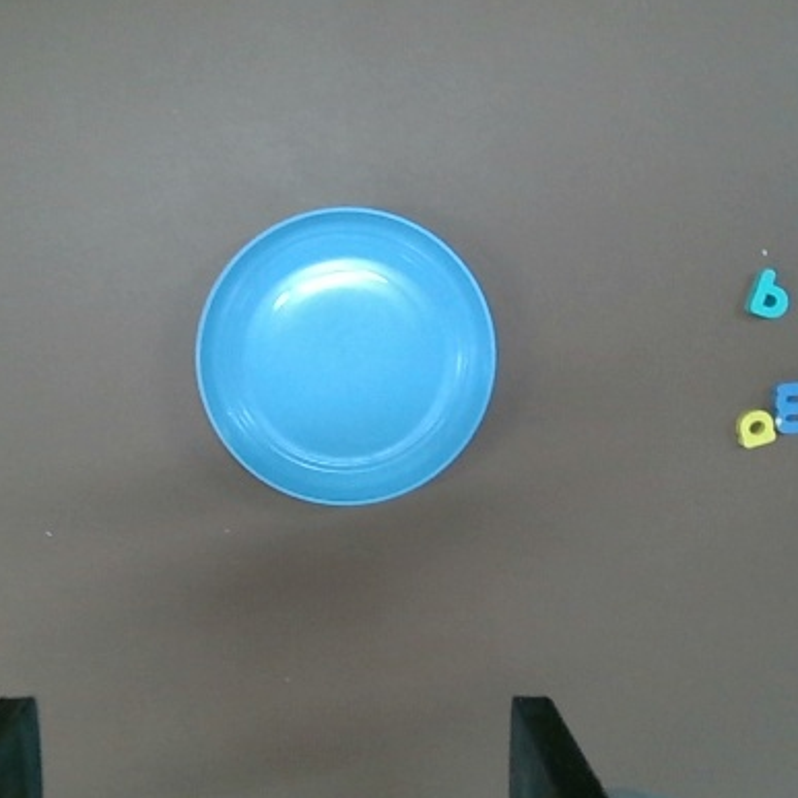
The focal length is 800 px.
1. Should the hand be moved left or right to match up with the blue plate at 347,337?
right
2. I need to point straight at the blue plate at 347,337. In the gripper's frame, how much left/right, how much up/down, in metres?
You'd move 0.023 metres to the right and 0.080 metres up.
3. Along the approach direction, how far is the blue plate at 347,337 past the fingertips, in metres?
Something like 0.389 metres.
